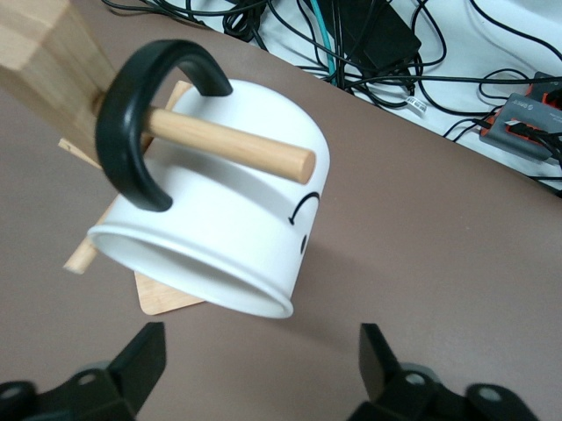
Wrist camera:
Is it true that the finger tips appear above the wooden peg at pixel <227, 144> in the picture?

no

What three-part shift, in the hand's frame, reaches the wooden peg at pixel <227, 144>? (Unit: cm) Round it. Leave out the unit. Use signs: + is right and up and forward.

[-1, 9, -6]

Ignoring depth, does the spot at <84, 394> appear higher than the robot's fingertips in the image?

no

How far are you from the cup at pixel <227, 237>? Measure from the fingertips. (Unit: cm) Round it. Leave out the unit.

7

